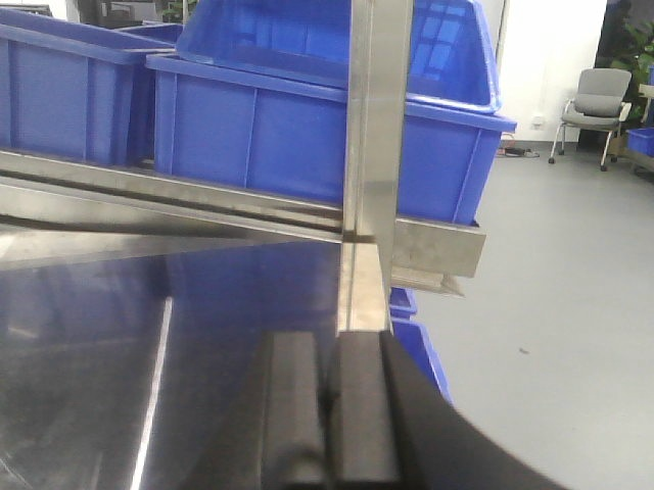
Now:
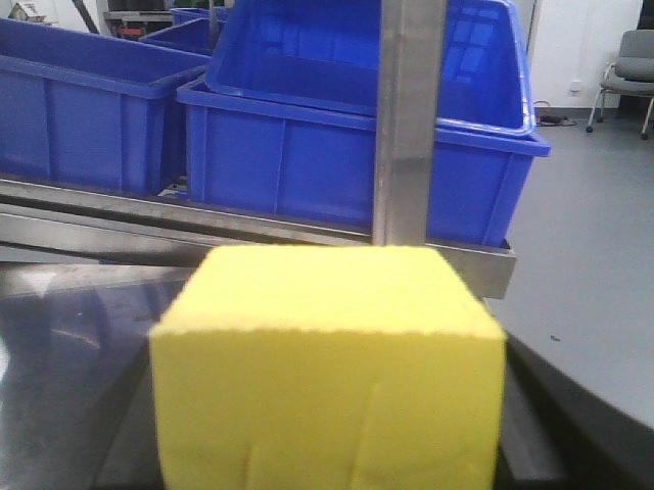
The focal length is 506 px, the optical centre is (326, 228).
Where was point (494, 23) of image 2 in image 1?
[460, 21]
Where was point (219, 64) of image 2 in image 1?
[191, 37]
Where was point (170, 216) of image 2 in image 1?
[136, 188]
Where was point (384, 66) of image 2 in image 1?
[356, 30]
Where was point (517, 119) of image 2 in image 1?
[484, 99]
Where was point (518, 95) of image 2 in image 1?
[485, 78]
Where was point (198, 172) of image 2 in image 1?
[167, 143]
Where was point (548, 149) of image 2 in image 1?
[514, 124]
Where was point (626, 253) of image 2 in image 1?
[589, 273]
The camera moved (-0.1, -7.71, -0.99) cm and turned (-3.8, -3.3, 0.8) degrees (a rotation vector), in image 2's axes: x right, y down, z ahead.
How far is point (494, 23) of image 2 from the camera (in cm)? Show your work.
Same point in image 1: (460, 21)
Lens distortion: small
Without the rotation = (460, 21) rotated by (3.8, 3.3, -0.8) degrees = (493, -26)
Shift in y = -26 − 23 = -49 px
Pixels from centre = -26 − 228 = -254 px
Depth = (focal length × move down − pixels from centre × move ahead) ÷ shift = (506 × (-7.71) − (-254) × (-0.99)) ÷ (-49) = (-3901.26 − 251.46) ÷ (-49) = -4152.72 ÷ (-49) = 84.7 cm
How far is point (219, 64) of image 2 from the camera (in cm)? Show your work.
Same point in image 1: (191, 37)
Lens distortion: small
Without the rotation = (191, 37) rotated by (3.8, 3.3, -0.8) degrees = (216, 2)
Shift in y = 2 − 64 = -62 px
Pixels from centre = 2 − 228 = -226 px
Depth = (focal length × move down − pixels from centre × move ahead) ÷ shift = (506 × (-7.71) − (-226) × (-0.99)) ÷ (-62) = (-3901.26 − 223.74) ÷ (-62) = -4125 ÷ (-62) = 66.5 cm
